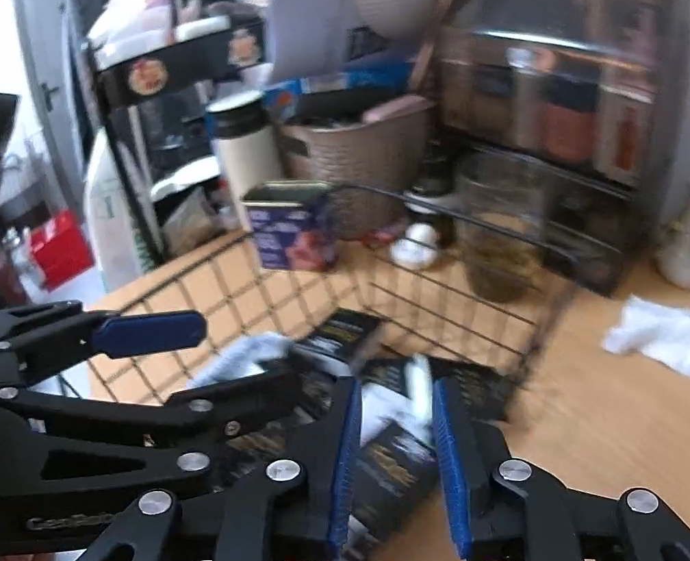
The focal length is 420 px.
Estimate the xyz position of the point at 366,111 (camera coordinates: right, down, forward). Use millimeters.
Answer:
(20, -184, 435)

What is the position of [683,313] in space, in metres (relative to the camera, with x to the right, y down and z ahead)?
(0.312, 0.031, 0.300)

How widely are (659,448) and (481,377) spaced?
14.9 cm

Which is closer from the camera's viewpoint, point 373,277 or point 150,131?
point 373,277

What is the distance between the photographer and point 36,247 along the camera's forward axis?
1990mm

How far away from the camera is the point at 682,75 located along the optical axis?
276mm

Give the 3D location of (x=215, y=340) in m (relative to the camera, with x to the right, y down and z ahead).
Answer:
(-0.126, 0.058, 0.396)

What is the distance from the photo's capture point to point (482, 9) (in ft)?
1.136

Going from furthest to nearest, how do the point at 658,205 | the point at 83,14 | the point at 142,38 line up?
the point at 83,14 > the point at 142,38 > the point at 658,205

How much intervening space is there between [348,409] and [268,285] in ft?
1.193

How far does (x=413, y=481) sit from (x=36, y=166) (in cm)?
337.4

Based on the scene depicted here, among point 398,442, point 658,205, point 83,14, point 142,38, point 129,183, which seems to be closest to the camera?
point 398,442

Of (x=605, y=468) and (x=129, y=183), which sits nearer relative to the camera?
(x=605, y=468)

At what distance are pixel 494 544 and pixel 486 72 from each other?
407 millimetres

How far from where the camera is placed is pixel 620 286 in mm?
367

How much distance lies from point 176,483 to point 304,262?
37.2cm

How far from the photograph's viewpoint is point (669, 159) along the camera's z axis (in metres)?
0.330

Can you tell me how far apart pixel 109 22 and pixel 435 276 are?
0.574 meters

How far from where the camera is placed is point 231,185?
500mm

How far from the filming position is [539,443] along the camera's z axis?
256mm

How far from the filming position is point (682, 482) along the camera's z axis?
196mm

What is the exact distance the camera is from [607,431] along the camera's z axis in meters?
0.248

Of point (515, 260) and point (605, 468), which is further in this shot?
point (515, 260)
